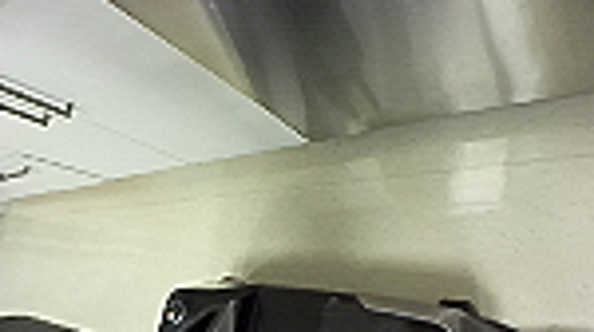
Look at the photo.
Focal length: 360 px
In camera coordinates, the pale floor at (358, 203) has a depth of 969 mm.
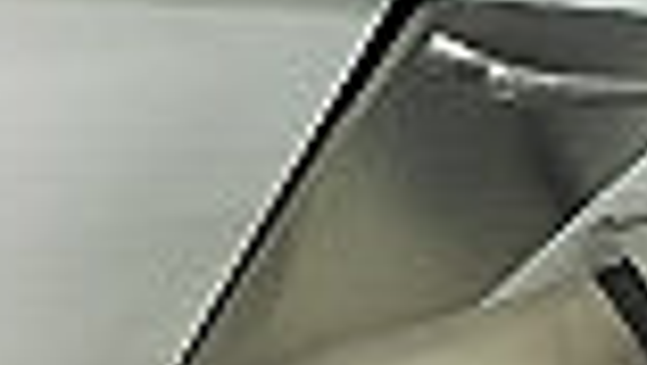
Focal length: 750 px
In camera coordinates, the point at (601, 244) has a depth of 1479 mm.
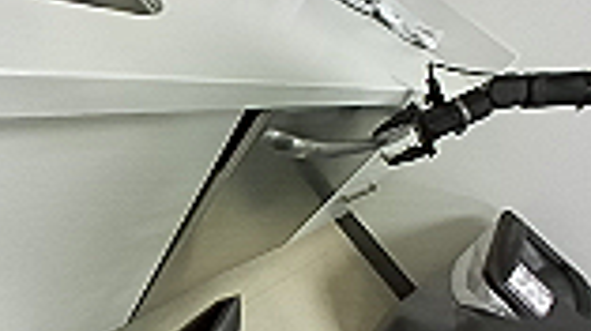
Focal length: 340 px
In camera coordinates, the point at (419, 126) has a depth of 694 mm.
